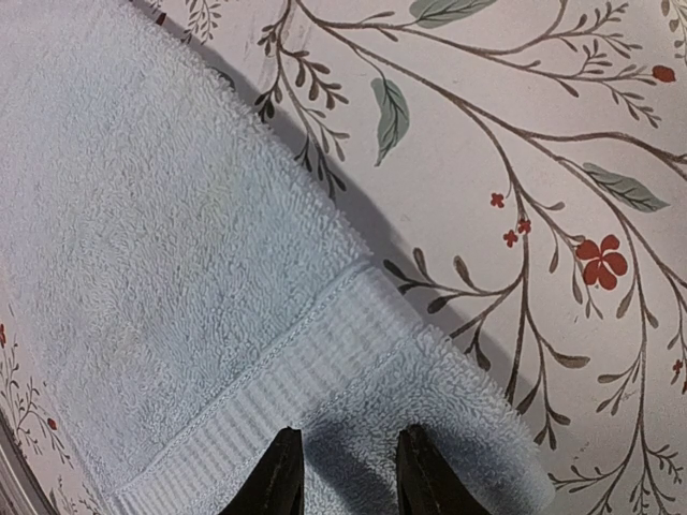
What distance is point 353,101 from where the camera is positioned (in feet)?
0.340

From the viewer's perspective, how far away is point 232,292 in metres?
0.108

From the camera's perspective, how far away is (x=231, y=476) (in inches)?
4.16

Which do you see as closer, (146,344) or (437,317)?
(437,317)

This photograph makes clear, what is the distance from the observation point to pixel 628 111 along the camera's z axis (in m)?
0.080

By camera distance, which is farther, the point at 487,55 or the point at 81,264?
the point at 81,264

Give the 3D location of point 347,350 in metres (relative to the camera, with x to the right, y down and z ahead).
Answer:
(0.001, 0.027, 0.101)

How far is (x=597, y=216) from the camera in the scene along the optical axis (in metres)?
0.084

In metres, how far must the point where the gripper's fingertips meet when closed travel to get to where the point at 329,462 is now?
0.013

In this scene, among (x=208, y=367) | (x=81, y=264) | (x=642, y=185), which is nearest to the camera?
(x=642, y=185)

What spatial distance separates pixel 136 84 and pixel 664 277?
203 millimetres

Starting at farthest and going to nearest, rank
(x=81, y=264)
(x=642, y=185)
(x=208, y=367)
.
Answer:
(x=81, y=264), (x=208, y=367), (x=642, y=185)

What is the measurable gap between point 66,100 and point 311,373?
185mm

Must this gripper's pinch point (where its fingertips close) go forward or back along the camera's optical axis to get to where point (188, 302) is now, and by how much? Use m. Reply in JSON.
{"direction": "forward", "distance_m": 0.019}

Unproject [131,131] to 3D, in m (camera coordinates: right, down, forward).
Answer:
(-0.087, -0.050, 0.125)

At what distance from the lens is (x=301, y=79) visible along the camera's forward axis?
10.9 centimetres

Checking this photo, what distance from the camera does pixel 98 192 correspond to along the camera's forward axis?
12.8 centimetres

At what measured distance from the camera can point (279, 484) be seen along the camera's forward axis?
0.225 feet

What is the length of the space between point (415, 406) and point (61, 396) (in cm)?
16.4

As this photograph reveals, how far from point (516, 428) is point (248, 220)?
0.100 meters

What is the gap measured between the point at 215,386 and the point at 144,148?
0.092m

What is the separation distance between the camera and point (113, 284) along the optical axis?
0.123 meters

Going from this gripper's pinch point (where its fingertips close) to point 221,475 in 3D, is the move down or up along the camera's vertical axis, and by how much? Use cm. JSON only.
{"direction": "down", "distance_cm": 2.5}

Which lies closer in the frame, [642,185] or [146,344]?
[642,185]

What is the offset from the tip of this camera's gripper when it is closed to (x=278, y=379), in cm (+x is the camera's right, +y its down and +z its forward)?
(-2.1, -1.6, 1.0)

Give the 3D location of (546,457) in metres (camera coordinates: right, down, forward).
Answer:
(0.058, 0.059, 0.084)
